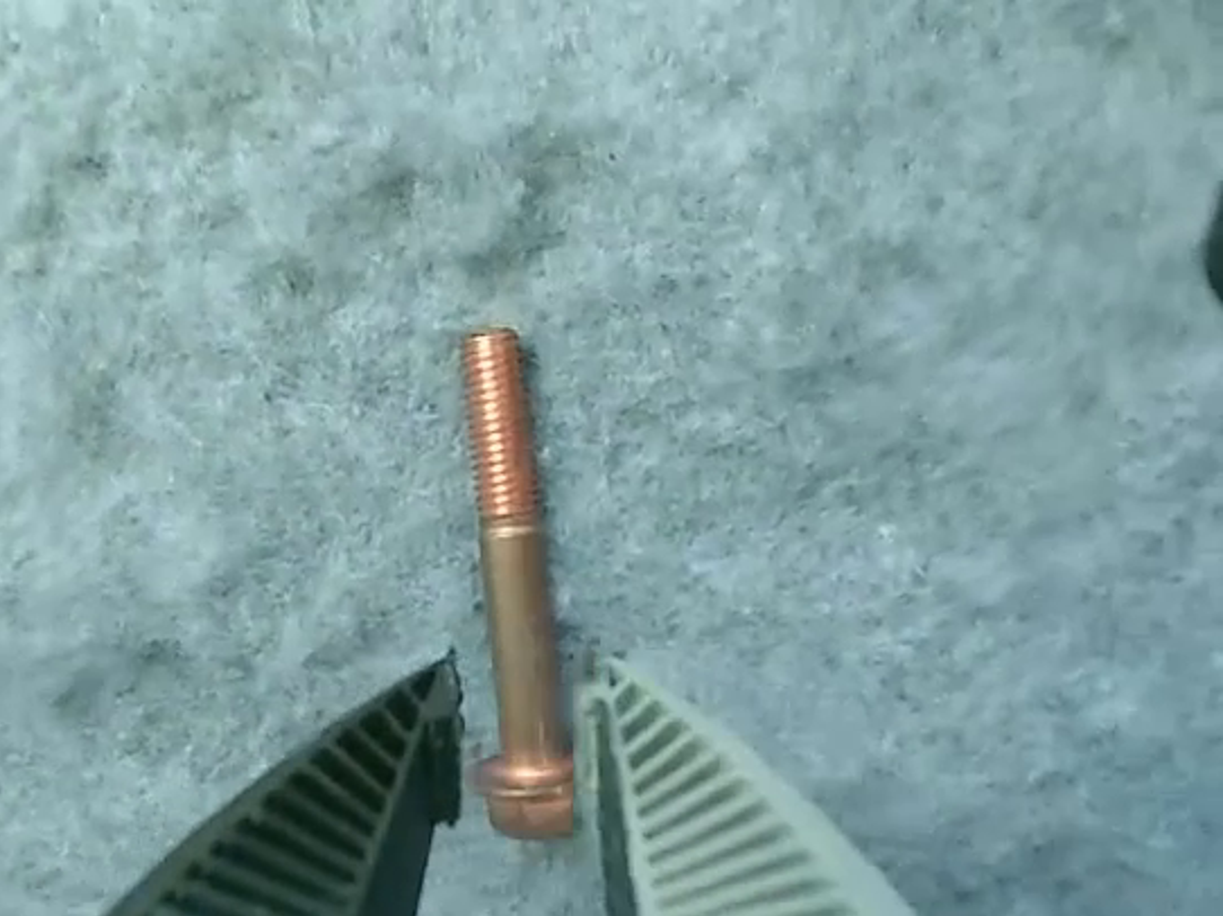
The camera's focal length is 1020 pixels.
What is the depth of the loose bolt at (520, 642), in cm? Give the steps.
True size: about 7.4 cm
Endpoints: (510, 329), (527, 839)
Apparent size = sqrt((527 - 510)^2 + (839 - 329)^2) = 510 px
Depth = focal length * true size / apparent size = 1020 * 7.4 / 510 = 14.8 cm
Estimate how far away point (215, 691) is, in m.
0.159
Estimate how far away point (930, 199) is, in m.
0.150
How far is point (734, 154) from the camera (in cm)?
15.0
